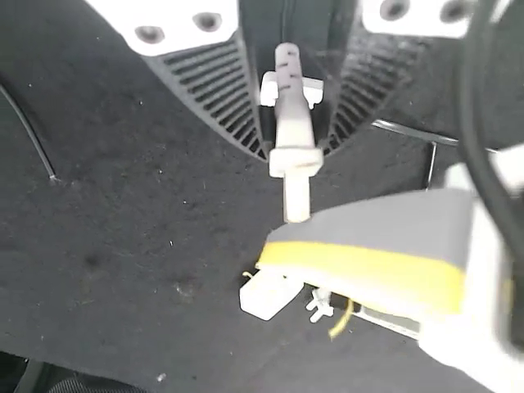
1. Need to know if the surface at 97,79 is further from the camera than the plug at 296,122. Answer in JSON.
{"result": true}
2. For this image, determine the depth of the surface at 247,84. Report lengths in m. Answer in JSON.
{"result_m": 0.093}
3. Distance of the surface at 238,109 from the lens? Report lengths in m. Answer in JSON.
{"result_m": 0.102}
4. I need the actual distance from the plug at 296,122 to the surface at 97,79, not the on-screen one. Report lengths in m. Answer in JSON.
{"result_m": 0.139}
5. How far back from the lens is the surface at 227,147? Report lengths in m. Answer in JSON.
{"result_m": 0.231}
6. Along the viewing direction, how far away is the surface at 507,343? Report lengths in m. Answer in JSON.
{"result_m": 0.060}
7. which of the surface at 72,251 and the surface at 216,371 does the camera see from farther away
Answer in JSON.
{"result": "surface at 216,371"}
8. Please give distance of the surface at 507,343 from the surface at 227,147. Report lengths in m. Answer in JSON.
{"result_m": 0.191}
